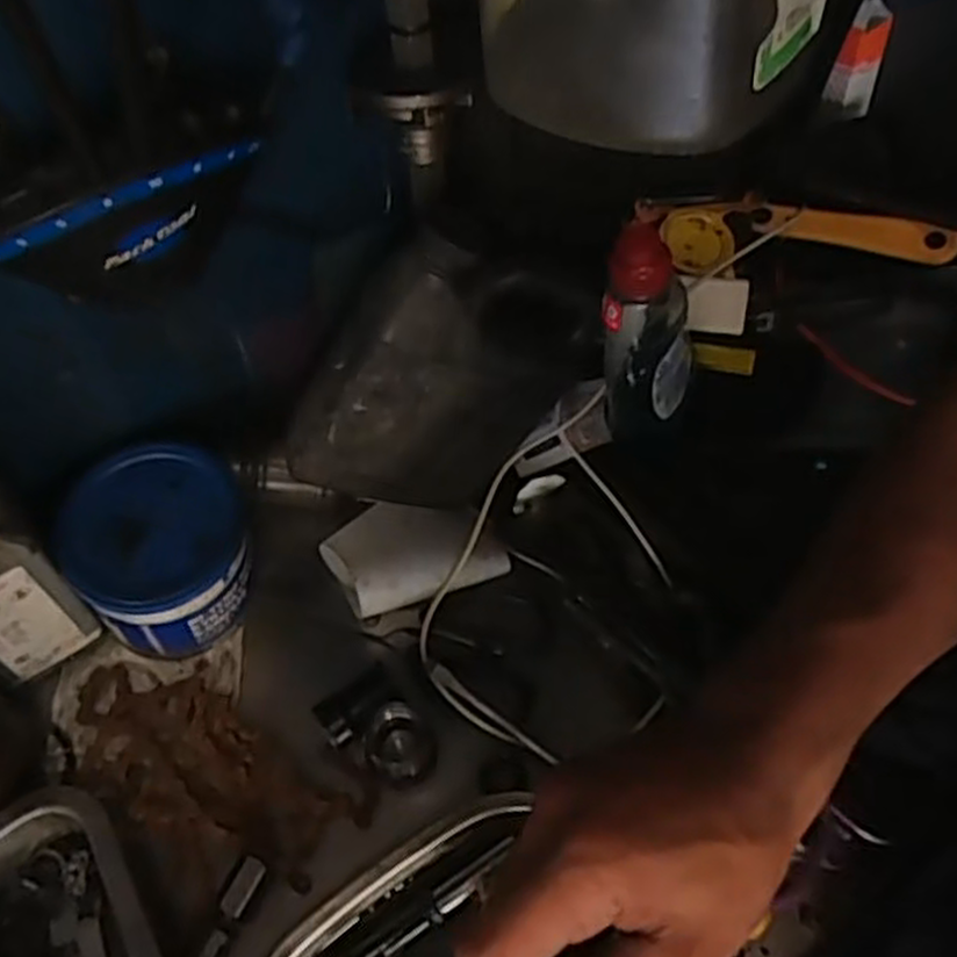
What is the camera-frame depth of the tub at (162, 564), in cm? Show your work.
Opposite edges: (155, 444), (155, 657)
Physical size across the view ≈ 13.0 cm
Apparent size = 657 - 444 = 213 px
Focal length ≈ 870 px
Distance = focal length · physical size / apparent size = 870 · 13.0 / 213 = 53.1 cm
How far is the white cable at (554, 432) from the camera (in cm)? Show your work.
Opposite edges: (603, 388), (422, 666)
Physical size across the view ≈ 19.9 cm
Apparent size = √((603 - 422)² + (666 - 388)²) = 332 px
Distance = focal length · physical size / apparent size = 870 · 19.9 / 332 = 52.1 cm
